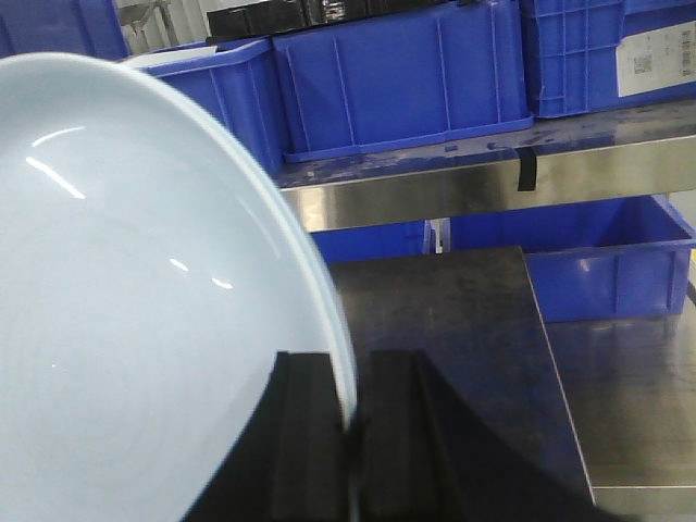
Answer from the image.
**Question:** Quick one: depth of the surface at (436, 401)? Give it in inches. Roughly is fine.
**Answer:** 4in

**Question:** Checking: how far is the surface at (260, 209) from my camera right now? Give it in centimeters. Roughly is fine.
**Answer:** 13cm

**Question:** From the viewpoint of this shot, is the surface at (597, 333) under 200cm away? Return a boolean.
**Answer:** true

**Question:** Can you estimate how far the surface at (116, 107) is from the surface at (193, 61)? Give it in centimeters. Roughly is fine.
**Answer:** 56cm

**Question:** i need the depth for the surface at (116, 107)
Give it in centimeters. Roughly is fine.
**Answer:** 14cm

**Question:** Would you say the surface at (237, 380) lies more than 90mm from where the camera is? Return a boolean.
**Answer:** true

